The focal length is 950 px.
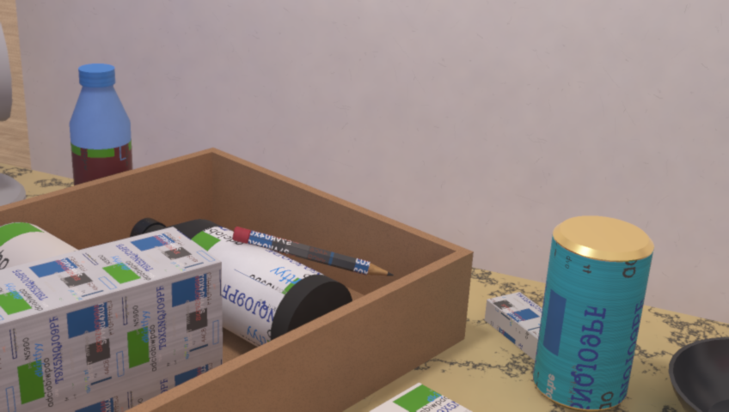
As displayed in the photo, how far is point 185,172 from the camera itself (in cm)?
85.9

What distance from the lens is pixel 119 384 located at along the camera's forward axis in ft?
1.950

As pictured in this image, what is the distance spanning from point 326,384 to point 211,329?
84 mm

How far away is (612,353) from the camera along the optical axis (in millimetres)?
631

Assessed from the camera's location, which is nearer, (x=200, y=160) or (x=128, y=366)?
(x=128, y=366)

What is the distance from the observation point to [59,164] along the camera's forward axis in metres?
1.238

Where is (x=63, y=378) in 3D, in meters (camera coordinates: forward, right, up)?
(0.567, -0.179, -0.103)

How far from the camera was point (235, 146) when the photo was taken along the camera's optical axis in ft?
3.683

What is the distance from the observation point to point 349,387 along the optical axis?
0.637 metres

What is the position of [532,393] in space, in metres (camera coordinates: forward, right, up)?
(0.671, 0.118, -0.132)

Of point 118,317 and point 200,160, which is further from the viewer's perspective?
point 200,160

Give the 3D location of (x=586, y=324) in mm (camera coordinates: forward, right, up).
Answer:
(623, 146, -78)

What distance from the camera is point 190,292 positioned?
605 mm

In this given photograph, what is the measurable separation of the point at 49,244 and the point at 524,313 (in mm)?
357

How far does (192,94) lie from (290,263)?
1.611 ft

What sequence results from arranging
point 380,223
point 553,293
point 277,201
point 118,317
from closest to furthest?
point 118,317 < point 553,293 < point 380,223 < point 277,201

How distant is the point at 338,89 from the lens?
1.044 meters

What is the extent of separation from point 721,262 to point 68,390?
654 mm

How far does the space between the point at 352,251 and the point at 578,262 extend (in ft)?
0.740

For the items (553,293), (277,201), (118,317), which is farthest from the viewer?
(277,201)

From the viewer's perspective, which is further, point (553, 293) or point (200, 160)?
point (200, 160)

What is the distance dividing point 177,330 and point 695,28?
561mm

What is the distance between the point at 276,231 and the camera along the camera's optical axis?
0.842m
